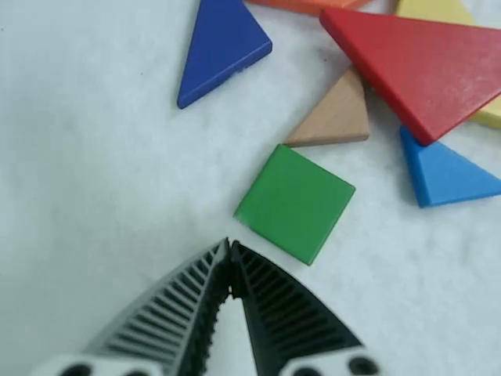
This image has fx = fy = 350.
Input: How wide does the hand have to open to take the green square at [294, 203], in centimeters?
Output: 3.3cm.
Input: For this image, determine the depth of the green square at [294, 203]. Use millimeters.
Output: 128mm.
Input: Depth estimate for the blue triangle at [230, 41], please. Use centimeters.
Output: 13.7cm.
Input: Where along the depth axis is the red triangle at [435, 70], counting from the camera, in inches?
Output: 4.9in.
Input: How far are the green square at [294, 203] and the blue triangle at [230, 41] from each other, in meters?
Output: 0.067m.
